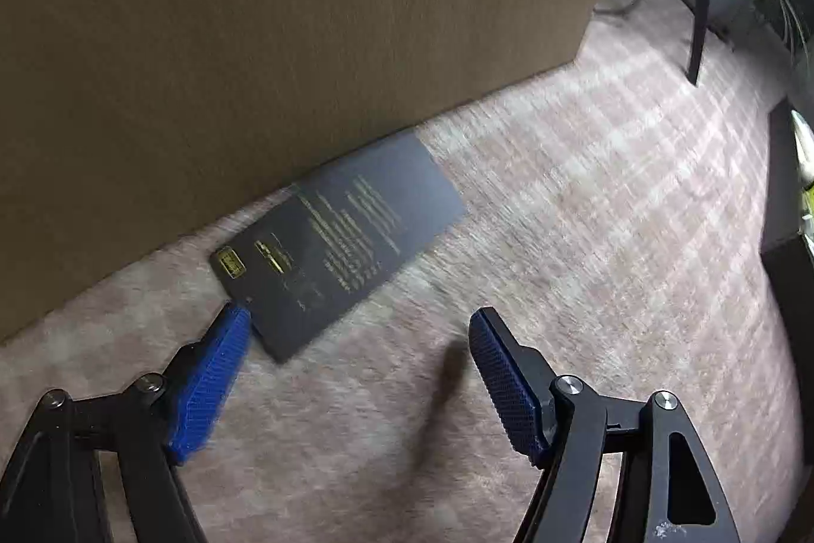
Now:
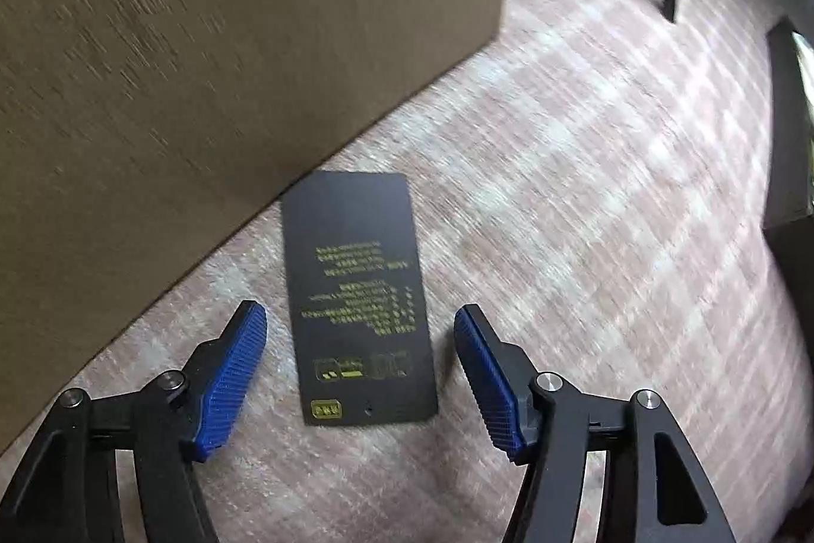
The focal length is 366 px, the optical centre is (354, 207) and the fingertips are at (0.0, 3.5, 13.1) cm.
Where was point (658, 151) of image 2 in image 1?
[684, 169]
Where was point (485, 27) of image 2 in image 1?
[562, 54]
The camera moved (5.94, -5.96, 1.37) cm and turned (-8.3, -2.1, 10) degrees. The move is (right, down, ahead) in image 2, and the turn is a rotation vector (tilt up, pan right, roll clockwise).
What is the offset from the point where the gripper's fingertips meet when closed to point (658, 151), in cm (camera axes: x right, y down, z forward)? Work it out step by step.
Same point in image 1: (684, 169)
Lens distortion: too large to triangulate
Depth ≈ 14.3 cm
Right of the camera ≈ 16.2 cm
Down from the camera ≈ -2.9 cm
From the fingertips = (right, down, depth) − fingertips = (16.2, -2.9, 14.3) − (0.0, 3.5, 13.1) = (16.2, -6.4, 1.2) cm
Would closing now pinch that exact spot? no
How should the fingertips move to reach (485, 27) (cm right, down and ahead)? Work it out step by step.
Same point in image 1: (562, 54)
Lens distortion: too large to triangulate
Depth ≈ 14.8 cm
Right of the camera ≈ 6.1 cm
Down from the camera ≈ -8.4 cm
From the fingertips = (right, down, depth) − fingertips = (6.1, -8.4, 14.8) − (0.0, 3.5, 13.1) = (6.1, -11.9, 1.7) cm
Would closing now pinch that exact spot? no
